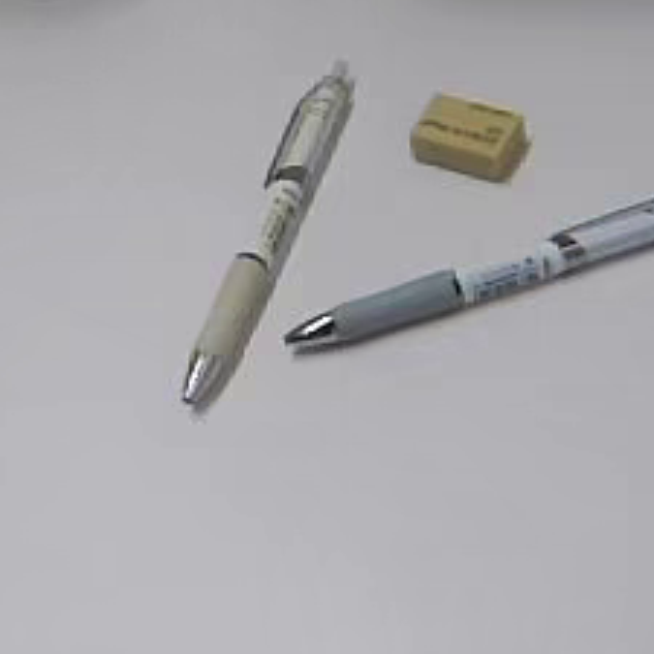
### Check whether the width of the yellow eraser block seen at 463,135 is under 50 mm. (Y/N)
Y.

### What's the physical length of the yellow eraser block seen at 463,135?
Roughly 34 mm.

### From the camera, how far is the white pen seen at 315,126?
Roughly 465 mm.

